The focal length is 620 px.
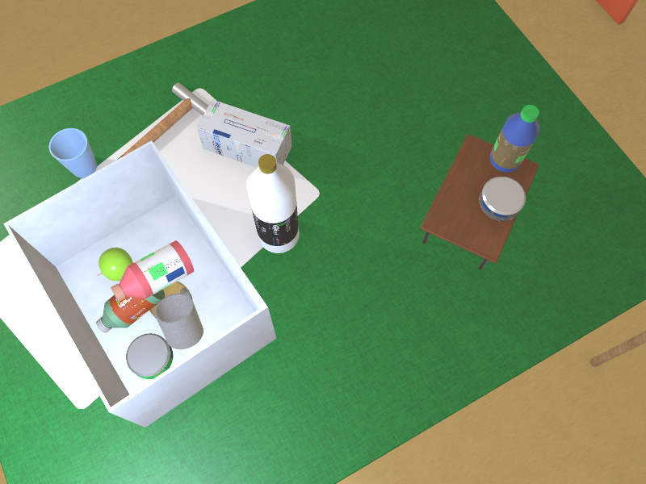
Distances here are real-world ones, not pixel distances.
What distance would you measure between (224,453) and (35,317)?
0.479m

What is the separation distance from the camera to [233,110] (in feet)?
4.445

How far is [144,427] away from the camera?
1180 mm

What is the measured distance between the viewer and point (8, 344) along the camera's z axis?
4.087 ft

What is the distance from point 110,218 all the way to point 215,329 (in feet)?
1.045

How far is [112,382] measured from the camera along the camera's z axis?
1.119 metres

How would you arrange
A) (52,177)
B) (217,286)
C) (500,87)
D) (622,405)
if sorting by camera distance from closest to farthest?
1. (217,286)
2. (52,177)
3. (500,87)
4. (622,405)

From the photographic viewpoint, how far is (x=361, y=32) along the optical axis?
1551 mm

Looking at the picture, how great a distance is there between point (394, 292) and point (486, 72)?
24.11 inches

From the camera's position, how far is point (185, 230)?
1339 mm

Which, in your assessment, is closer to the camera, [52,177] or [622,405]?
[52,177]

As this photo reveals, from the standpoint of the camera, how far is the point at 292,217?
120.1 centimetres

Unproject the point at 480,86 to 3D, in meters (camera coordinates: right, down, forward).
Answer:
(0.377, -0.373, 1.489)

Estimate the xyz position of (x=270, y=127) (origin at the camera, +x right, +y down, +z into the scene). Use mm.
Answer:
(-114, -248, 1339)

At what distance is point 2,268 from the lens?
130.7 cm

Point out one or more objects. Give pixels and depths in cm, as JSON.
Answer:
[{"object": "bottle", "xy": [126, 310], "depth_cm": 118.4}, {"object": "can", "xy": [148, 356], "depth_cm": 119.8}]

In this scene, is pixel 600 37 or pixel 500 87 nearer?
pixel 500 87

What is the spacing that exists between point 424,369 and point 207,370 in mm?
422
